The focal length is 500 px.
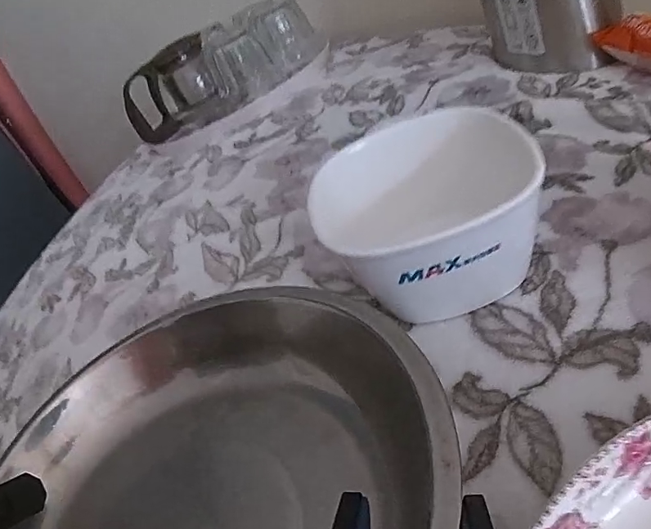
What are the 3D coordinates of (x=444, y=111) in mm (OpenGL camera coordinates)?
(62, 86, -265)

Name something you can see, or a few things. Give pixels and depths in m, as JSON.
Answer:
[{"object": "white bowl marked MAX", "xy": [438, 208], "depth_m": 0.294}, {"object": "large steel plate", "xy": [201, 486], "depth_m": 0.186}]

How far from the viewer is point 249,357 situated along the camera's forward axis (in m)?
0.218

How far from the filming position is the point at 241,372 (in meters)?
0.218

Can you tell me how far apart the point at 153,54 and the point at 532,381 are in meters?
0.948

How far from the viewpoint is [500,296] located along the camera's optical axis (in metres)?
0.234

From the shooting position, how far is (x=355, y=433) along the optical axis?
0.556 ft

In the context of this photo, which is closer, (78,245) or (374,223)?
(374,223)

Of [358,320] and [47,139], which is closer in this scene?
[358,320]

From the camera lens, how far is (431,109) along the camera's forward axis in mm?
406

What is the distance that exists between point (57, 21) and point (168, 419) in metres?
1.132

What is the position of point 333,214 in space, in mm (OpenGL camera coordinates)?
(4, 26, -259)

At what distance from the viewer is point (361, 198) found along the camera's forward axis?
28.1 centimetres

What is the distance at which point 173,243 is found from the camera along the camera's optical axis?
426 mm

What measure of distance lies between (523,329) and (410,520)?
11.7 cm

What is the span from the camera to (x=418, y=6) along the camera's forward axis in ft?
1.871

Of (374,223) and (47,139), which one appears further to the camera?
(47,139)

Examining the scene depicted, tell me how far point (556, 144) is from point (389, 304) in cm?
17.3
